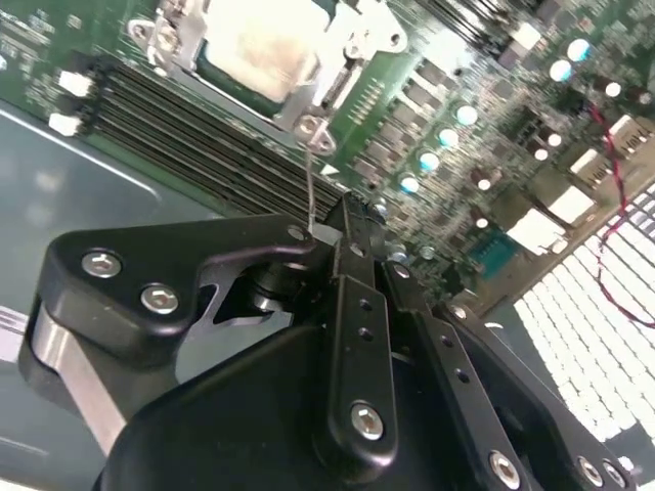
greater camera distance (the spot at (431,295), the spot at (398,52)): The spot at (431,295)
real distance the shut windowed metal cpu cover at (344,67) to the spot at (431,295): 14.1 cm
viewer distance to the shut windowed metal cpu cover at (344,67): 17.4 cm
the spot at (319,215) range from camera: 21.7 cm
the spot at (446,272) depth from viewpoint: 23.5 cm
